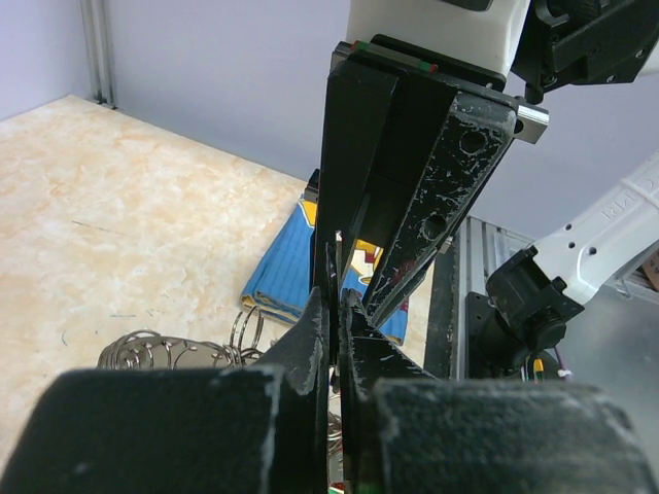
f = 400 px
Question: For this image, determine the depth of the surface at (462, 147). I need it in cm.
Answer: 13.0 cm or so.

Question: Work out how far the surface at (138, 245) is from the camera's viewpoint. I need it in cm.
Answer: That's 49.9 cm.

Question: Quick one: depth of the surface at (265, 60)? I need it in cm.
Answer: Close to 67.0 cm.

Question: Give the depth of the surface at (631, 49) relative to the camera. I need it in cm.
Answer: 19.5 cm or so.

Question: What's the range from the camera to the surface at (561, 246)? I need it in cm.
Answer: Its depth is about 39.3 cm.

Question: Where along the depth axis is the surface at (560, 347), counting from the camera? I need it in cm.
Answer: That's 55.3 cm.

